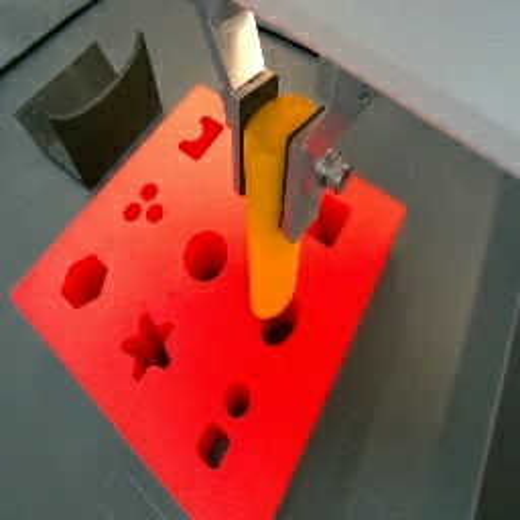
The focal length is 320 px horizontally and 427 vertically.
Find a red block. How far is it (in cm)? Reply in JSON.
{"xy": [222, 403], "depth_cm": 20.6}
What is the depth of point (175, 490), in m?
0.187
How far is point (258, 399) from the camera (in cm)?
20.6
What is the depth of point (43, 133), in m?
0.366
